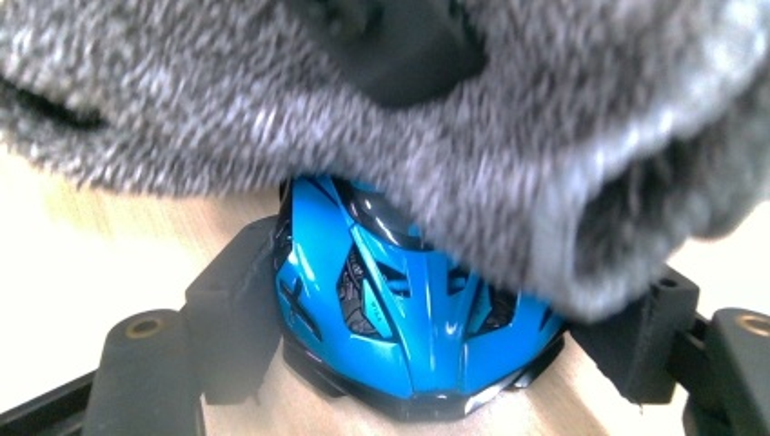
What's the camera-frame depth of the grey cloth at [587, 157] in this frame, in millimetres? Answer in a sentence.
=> From the viewpoint of this photo, the grey cloth at [587, 157] is 50 mm away.
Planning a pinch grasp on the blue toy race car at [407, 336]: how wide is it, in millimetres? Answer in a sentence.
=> Edge to edge, the blue toy race car at [407, 336] spans 32 mm.
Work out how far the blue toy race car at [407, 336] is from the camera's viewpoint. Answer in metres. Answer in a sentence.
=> Measured from the camera, the blue toy race car at [407, 336] is 0.069 m away.
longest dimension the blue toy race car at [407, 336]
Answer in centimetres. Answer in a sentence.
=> Taking its longest dimension, the blue toy race car at [407, 336] measures about 5.1 cm.
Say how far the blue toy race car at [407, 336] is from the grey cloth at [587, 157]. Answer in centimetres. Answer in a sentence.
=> Between the blue toy race car at [407, 336] and the grey cloth at [587, 157], the distance is 4.0 cm.
